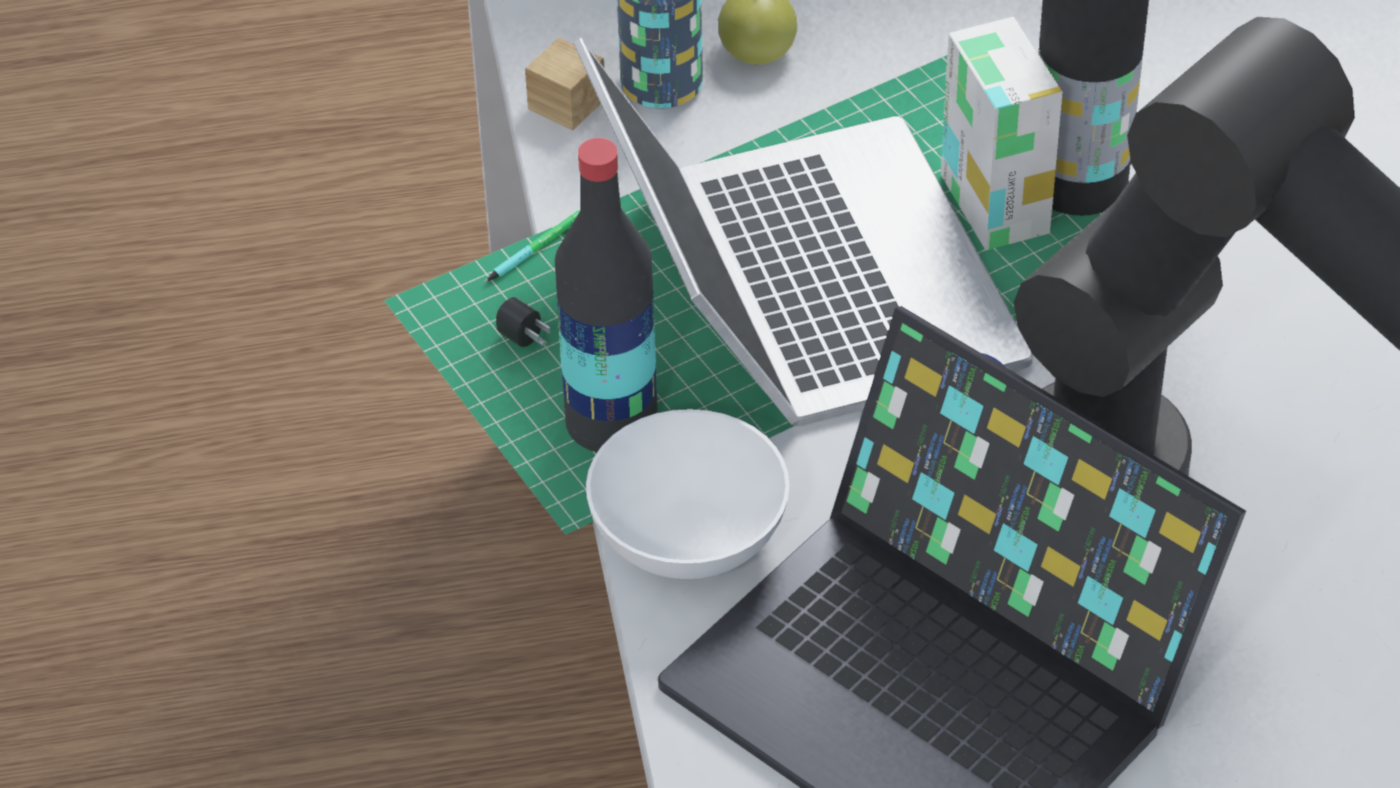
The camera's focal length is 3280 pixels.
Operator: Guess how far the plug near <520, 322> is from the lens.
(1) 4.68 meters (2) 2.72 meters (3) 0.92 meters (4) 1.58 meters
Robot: 2
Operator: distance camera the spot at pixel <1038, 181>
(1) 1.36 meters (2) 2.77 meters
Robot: 2
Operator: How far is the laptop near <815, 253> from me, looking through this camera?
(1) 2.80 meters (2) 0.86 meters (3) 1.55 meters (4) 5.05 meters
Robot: 1
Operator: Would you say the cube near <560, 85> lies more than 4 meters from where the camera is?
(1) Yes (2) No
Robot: 2
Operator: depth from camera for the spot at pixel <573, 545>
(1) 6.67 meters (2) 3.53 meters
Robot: 2
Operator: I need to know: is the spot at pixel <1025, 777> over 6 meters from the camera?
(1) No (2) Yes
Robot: 1
